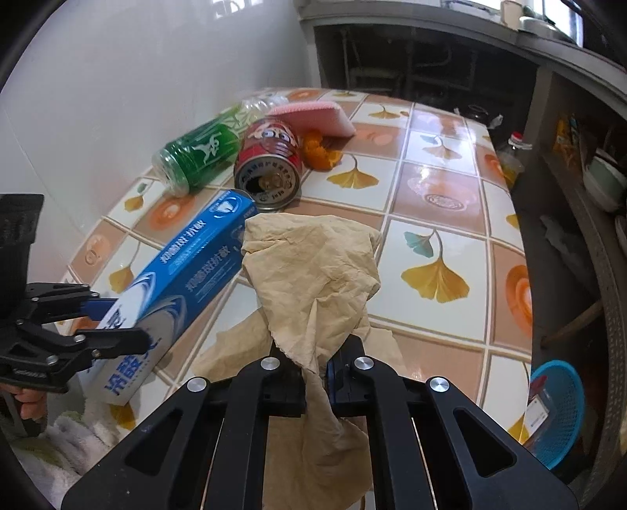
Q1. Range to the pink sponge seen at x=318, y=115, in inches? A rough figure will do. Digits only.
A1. 9

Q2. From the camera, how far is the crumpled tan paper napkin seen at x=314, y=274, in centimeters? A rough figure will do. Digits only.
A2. 8

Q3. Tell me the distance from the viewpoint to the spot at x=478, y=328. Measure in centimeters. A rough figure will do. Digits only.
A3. 13

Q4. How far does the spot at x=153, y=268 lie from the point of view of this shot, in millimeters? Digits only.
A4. 138

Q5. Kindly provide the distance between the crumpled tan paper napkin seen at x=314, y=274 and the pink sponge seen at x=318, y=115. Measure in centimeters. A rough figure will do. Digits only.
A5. 21

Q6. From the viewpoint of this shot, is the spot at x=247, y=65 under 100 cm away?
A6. Yes.

